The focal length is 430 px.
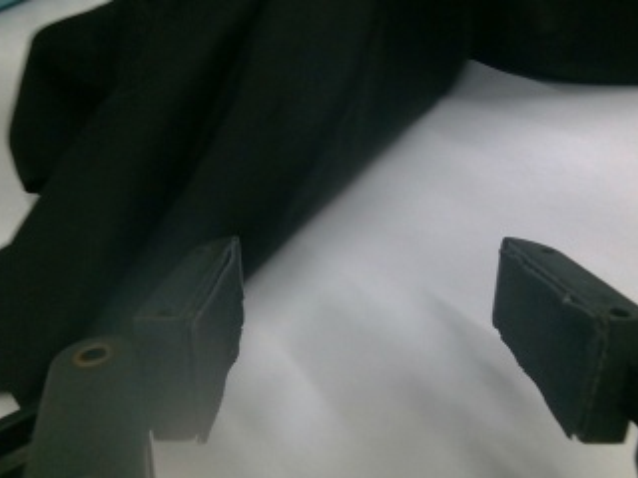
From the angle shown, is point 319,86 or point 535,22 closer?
point 319,86

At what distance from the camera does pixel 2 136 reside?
18.4 centimetres

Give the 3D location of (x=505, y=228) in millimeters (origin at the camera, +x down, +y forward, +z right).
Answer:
(-3, 138, 60)

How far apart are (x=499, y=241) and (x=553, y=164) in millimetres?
40

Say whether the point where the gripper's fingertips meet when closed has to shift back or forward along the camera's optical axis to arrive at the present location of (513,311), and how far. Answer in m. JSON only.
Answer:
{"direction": "back", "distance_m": 0.026}

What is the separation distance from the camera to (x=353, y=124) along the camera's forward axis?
138 mm

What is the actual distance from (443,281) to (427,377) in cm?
2.9

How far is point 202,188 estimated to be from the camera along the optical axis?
0.115 meters

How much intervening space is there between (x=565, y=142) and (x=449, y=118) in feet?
0.139

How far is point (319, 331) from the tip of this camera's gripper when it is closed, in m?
0.027

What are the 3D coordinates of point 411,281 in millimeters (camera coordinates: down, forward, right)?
(13, 131, 28)

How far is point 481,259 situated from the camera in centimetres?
13.2

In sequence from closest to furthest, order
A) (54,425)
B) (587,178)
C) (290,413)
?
(54,425) < (290,413) < (587,178)

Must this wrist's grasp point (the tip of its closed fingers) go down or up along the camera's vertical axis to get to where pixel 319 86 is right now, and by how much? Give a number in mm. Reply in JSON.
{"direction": "up", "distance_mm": 50}

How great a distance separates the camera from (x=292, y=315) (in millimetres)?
129

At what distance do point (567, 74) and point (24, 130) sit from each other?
217 mm

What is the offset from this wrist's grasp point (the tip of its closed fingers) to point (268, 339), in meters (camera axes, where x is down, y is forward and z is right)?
(0.023, 0.014, -0.026)

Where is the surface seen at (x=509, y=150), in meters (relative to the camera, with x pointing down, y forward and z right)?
(-0.032, 0.155, 0.069)

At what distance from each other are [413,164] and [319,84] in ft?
0.161

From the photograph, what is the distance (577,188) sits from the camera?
14.3 centimetres

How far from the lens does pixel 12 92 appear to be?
0.656 feet

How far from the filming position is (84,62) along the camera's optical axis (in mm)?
177

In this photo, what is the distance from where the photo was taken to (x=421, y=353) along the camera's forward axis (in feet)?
0.391

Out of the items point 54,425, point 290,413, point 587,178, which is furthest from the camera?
point 587,178

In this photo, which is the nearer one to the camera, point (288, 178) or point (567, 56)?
point (288, 178)

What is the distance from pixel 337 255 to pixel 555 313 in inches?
2.93

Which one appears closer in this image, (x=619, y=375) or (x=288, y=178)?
(x=619, y=375)
